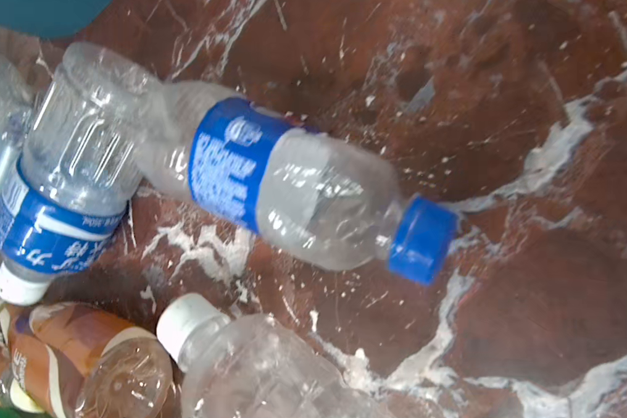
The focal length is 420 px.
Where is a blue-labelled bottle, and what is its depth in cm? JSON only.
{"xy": [73, 182], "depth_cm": 22.7}
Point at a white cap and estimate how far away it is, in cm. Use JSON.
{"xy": [19, 290], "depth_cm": 26.7}
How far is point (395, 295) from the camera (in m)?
0.202
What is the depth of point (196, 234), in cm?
25.7
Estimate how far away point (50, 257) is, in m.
0.245
